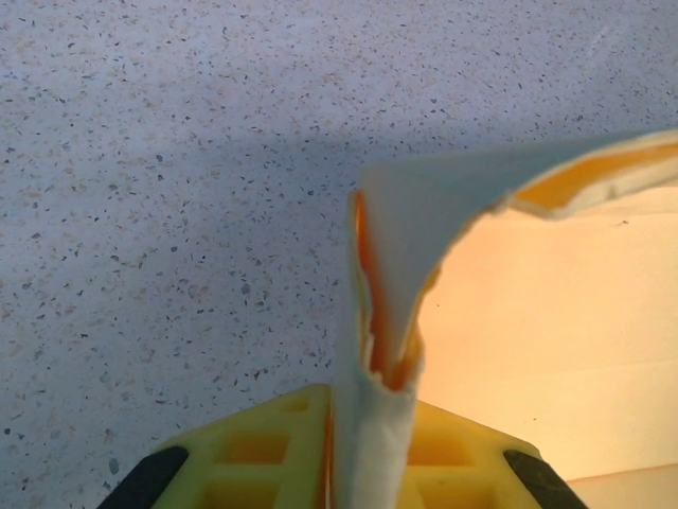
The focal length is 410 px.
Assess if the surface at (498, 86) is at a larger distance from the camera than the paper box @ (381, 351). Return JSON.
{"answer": true}
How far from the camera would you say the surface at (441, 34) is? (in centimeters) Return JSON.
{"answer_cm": 29.4}
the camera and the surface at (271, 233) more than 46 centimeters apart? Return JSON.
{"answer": false}
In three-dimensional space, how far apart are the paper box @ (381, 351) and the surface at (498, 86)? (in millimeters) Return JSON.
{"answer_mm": 287}
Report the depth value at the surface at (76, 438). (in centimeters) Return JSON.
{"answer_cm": 15.7}
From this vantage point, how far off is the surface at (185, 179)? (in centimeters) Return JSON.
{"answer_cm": 21.0}
